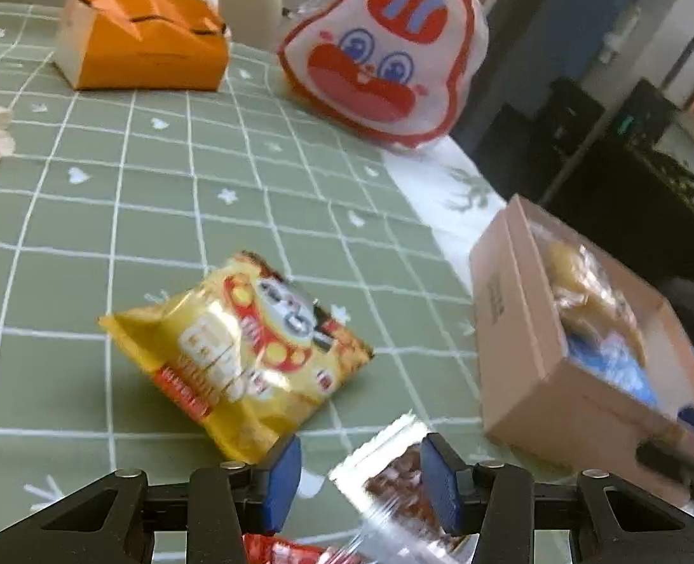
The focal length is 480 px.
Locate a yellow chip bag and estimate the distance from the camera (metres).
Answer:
[238,354], 0.170 metres

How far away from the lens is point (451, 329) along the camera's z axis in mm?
299

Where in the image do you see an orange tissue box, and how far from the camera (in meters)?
(149,42), 0.338 meters

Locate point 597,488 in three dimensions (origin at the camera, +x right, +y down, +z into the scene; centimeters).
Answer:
(5.0, 4.0, 7.9)

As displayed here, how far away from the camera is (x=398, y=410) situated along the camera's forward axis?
226mm

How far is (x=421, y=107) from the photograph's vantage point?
1.562 ft

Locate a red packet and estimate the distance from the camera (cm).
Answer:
[295, 557], 13.8 cm

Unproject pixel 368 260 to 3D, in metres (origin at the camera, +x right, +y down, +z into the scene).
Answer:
(0.014, -0.014, 0.316)

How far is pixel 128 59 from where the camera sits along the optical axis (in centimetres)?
33.3

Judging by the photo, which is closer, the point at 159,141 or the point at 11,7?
the point at 159,141

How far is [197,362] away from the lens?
0.16 metres

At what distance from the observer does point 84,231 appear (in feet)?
0.72

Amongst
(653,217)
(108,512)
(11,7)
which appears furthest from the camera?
(653,217)

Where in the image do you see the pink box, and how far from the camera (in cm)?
[517,341], 25.0 cm

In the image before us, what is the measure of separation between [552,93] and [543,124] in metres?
0.18

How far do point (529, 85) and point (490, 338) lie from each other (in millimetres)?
2718

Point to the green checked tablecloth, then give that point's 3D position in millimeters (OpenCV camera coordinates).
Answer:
(40, 290), at (-137, 1, 181)

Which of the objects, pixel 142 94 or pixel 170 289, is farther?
pixel 142 94

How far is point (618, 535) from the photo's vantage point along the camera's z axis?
62 mm

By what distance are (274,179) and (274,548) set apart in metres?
0.26

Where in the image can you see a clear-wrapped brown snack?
[396, 481]

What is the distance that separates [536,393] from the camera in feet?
0.71

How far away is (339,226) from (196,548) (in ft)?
0.92
